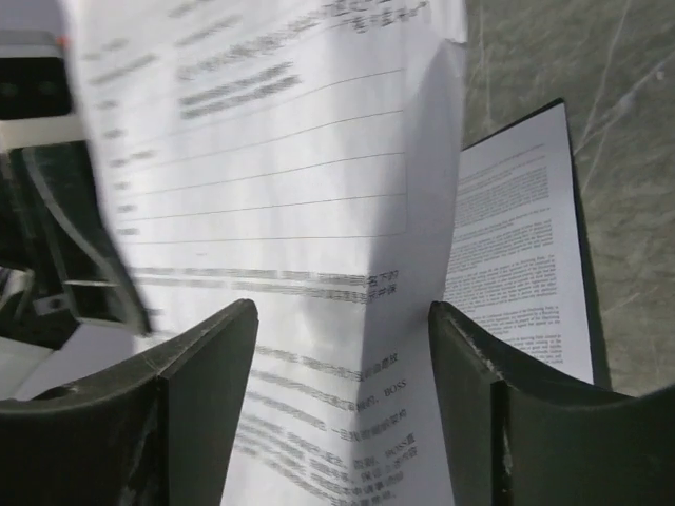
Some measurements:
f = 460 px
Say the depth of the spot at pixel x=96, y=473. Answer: 0.063m.
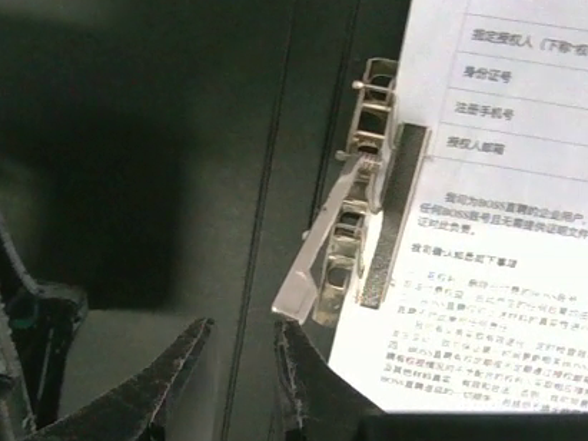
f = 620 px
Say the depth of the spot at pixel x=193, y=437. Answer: 0.111m.
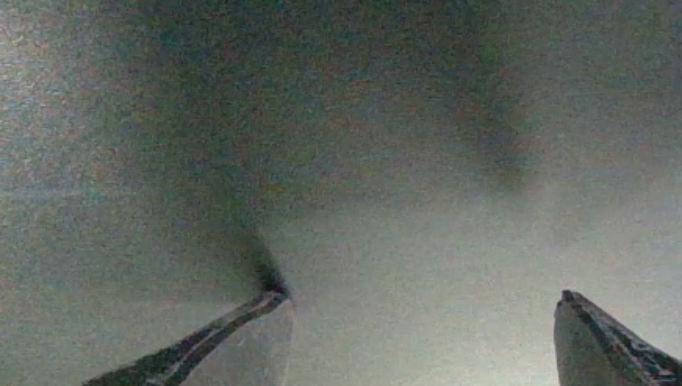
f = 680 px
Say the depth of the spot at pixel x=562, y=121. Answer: 0.125m.
